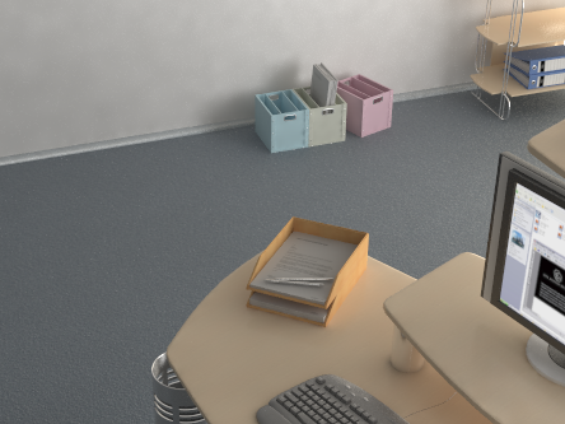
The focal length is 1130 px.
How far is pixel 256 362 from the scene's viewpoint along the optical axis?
2824 mm

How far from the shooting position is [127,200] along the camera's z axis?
5.01 meters

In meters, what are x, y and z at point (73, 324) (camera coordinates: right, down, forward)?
(-0.79, 0.42, 4.20)

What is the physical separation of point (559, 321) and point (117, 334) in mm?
2039

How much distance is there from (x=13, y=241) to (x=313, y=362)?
2.26m

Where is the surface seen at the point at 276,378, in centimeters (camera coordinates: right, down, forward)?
(-1, 41, 277)

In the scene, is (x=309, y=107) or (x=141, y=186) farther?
(x=309, y=107)

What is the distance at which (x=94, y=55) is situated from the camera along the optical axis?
523 centimetres

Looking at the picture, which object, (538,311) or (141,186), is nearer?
(538,311)

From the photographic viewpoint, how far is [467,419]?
2650 millimetres

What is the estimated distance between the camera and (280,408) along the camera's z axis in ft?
8.68

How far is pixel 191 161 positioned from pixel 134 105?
0.40 m

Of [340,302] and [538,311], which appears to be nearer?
[538,311]

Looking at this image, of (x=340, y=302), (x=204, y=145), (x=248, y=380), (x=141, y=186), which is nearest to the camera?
(x=248, y=380)

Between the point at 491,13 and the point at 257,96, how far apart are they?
49.8 inches

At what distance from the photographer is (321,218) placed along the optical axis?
4880 mm

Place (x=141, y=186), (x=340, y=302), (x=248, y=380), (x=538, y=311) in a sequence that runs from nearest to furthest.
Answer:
(x=538, y=311)
(x=248, y=380)
(x=340, y=302)
(x=141, y=186)

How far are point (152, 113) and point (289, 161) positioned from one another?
2.35 ft

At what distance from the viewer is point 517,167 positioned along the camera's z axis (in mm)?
2505

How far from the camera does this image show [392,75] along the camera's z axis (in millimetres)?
5828

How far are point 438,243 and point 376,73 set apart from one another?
1.36 meters

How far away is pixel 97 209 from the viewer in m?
4.94

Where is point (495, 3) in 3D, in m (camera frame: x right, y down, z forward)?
(1.03, -1.01, 5.82)
